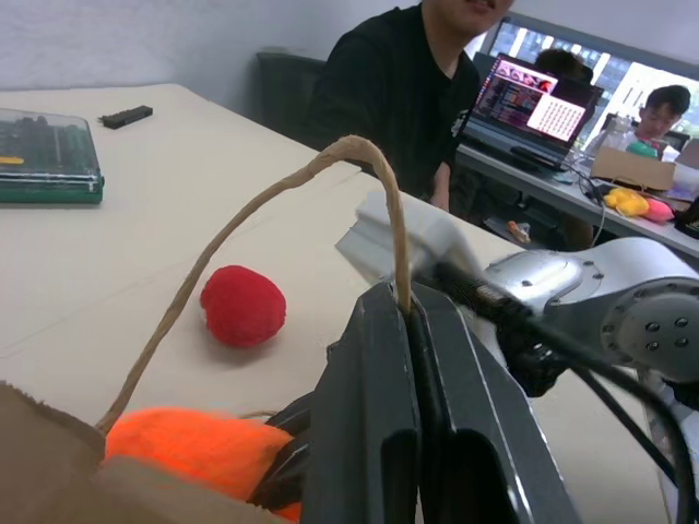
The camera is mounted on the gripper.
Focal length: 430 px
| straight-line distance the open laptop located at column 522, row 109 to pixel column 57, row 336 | 57.6 in |
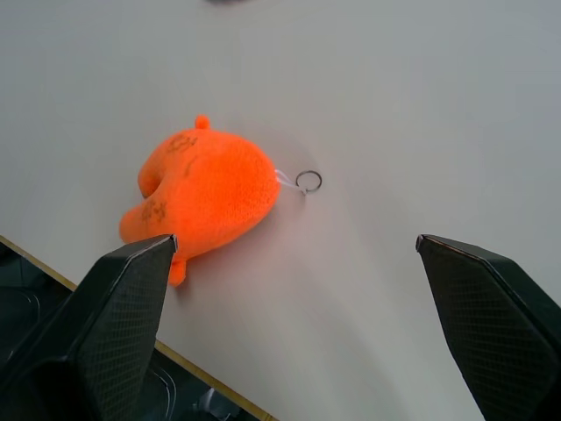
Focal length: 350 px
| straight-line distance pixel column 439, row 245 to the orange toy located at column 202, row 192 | 4.5 in |
